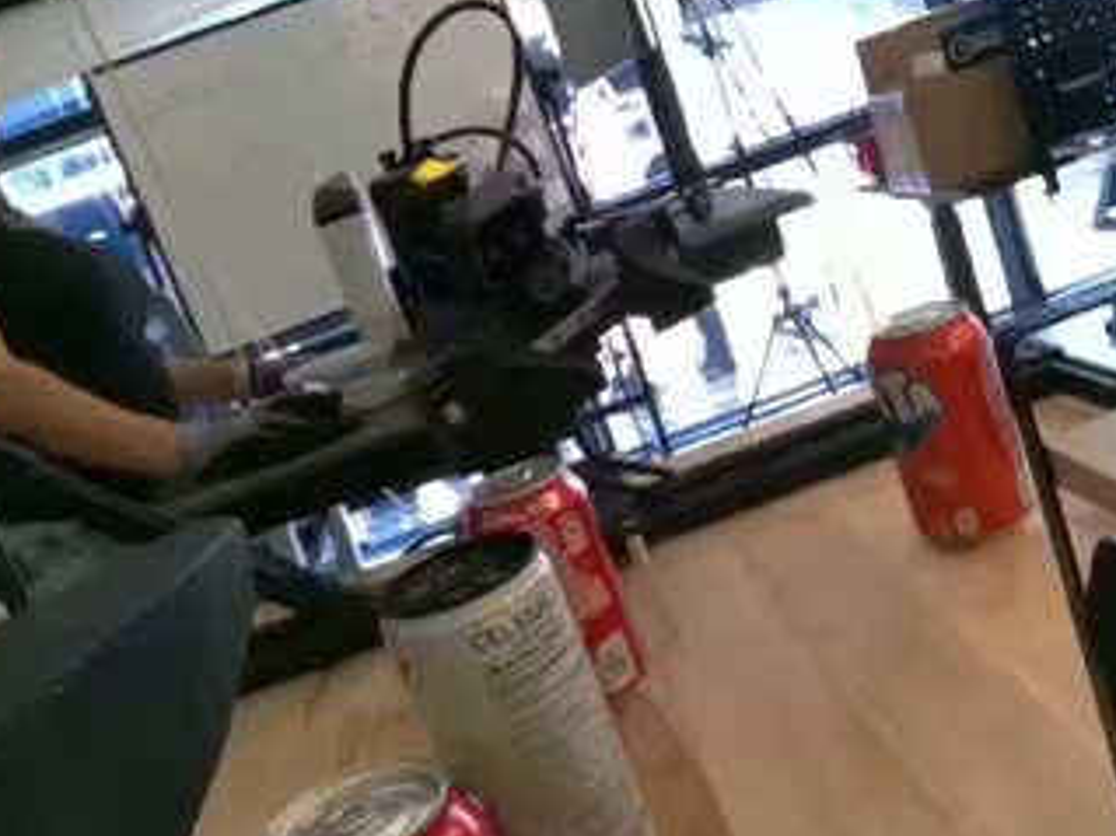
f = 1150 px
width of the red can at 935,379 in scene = 64 mm
